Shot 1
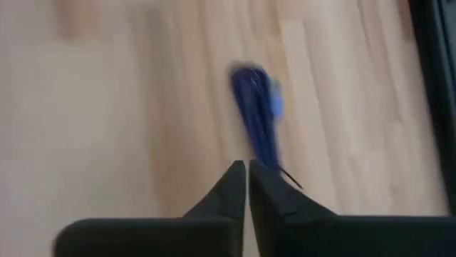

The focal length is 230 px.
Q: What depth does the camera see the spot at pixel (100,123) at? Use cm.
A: I'd estimate 15.2 centimetres.
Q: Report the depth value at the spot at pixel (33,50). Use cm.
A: The depth is 14.4 centimetres.
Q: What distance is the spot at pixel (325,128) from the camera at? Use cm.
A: The spot at pixel (325,128) sits about 19.9 centimetres away.
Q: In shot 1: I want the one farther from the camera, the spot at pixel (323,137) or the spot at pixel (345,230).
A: That's the spot at pixel (323,137).
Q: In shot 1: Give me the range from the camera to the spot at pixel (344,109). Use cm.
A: Estimated at 20.5 centimetres.
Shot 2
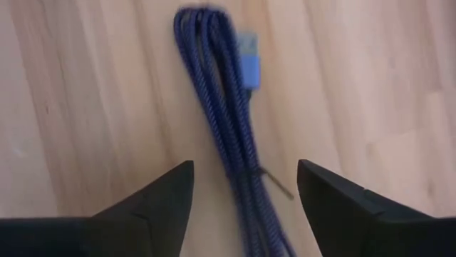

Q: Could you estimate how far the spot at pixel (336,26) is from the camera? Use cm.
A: It's 13.5 centimetres away.
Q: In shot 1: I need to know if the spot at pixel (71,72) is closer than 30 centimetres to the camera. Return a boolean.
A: true
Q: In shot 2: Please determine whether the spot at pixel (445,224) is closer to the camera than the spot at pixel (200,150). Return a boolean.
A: true
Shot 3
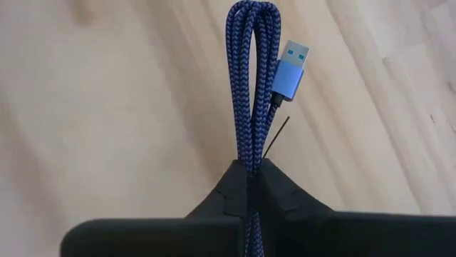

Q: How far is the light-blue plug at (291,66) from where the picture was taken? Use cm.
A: It's about 10.9 centimetres away.
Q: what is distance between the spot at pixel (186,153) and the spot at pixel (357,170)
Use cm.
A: Looks like 12.9 centimetres.
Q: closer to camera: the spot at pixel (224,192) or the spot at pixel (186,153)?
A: Looks like the spot at pixel (224,192).
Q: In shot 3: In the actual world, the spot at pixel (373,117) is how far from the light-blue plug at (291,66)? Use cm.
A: Best guess: 10.7 centimetres.
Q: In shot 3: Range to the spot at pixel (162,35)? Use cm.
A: I'd estimate 16.5 centimetres.
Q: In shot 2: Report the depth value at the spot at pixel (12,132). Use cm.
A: About 9.5 centimetres.
